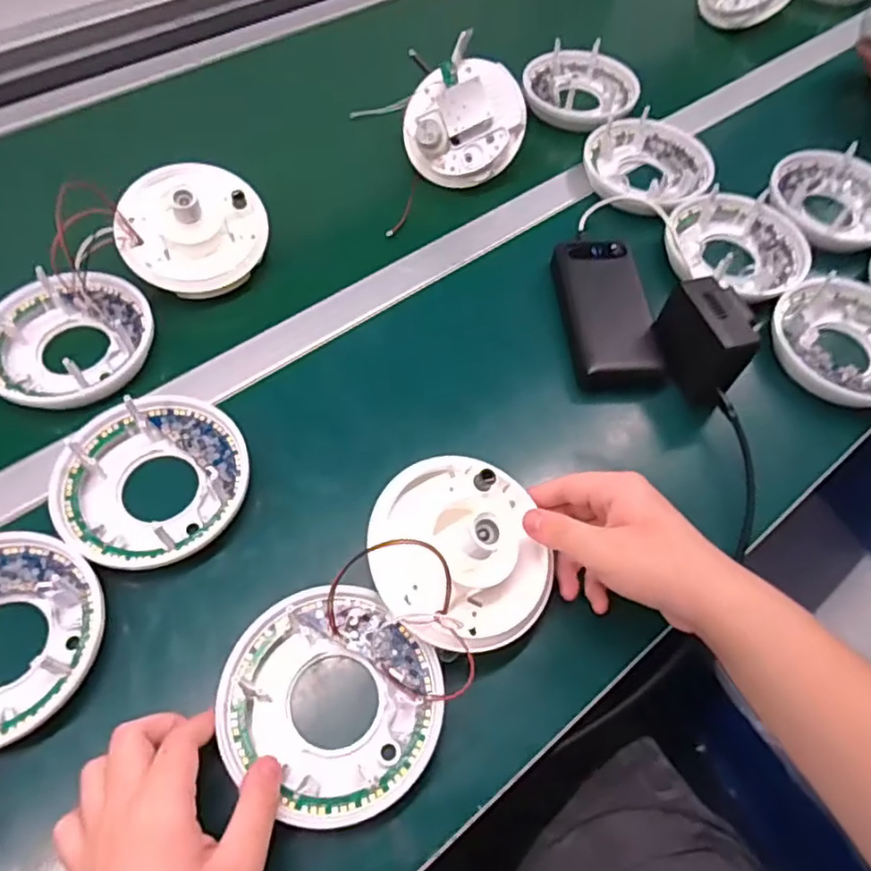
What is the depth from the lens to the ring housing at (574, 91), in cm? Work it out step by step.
Opposite edges: (522, 86), (640, 86)
True size across the view ≈ 13.9 cm
Apparent size = 640 - 522 = 118 px
Focal length ≈ 640 px
Distance = focal length · true size / apparent size = 640 · 13.9 / 118 = 75.4 cm
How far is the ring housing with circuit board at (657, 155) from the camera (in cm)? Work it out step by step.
Opposite edges: (582, 161), (714, 162)
True size across the view ≈ 14.0 cm
Apparent size = √((714 - 582)² + (162 - 161)²) = 132 px
Distance = focal length · true size / apparent size = 640 · 14.0 / 132 = 67.9 cm
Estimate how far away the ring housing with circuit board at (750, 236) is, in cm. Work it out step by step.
Opposite edges: (664, 248), (811, 248)
True size across the view ≈ 14.1 cm
Apparent size = 811 - 664 = 147 px
Distance = focal length · true size / apparent size = 640 · 14.1 / 147 = 61.4 cm
